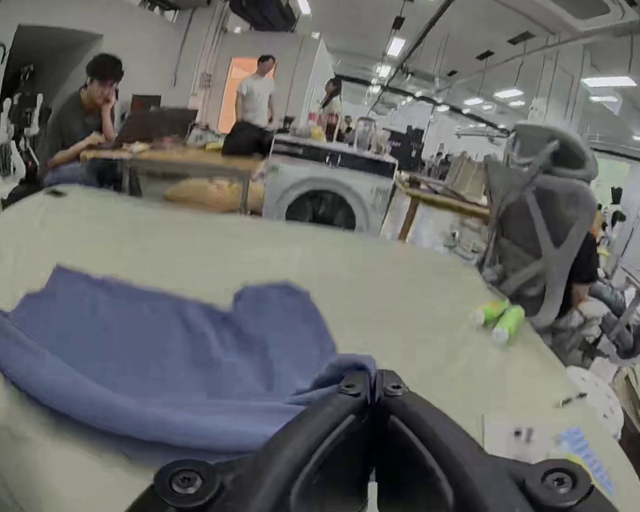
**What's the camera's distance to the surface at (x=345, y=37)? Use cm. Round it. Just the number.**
593

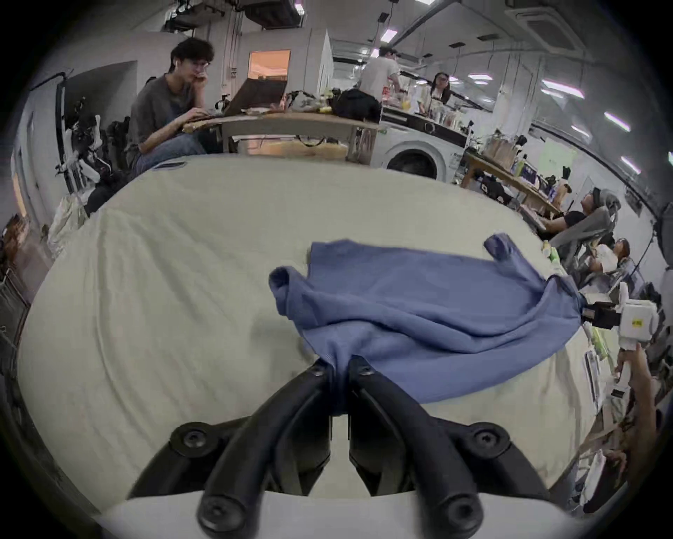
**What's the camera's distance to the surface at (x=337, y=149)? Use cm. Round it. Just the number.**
131

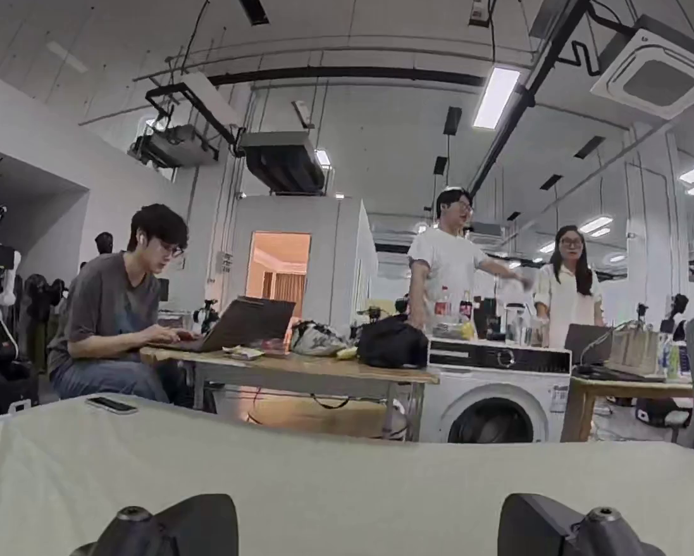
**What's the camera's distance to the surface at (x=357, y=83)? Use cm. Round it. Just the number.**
601

